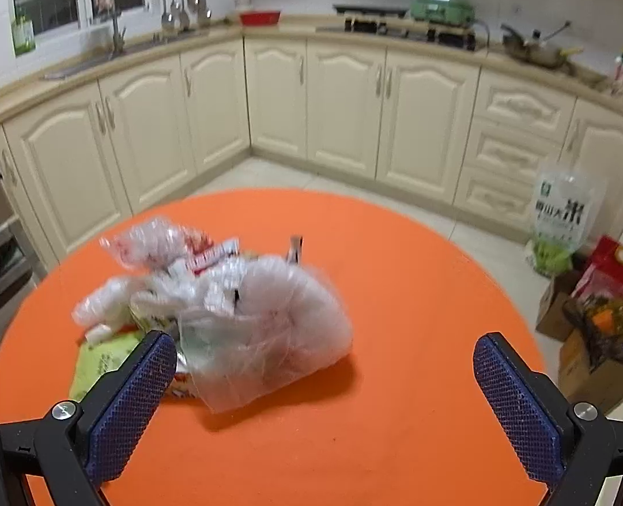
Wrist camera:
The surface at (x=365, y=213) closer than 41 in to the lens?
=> Yep.
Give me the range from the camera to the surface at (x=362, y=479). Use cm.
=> ~21.0 cm.
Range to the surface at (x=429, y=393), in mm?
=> ~260 mm.
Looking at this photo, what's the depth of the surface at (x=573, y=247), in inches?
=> ~45.6 in.
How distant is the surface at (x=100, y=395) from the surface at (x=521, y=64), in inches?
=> ~60.3 in.
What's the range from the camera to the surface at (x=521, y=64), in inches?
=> ~42.1 in.
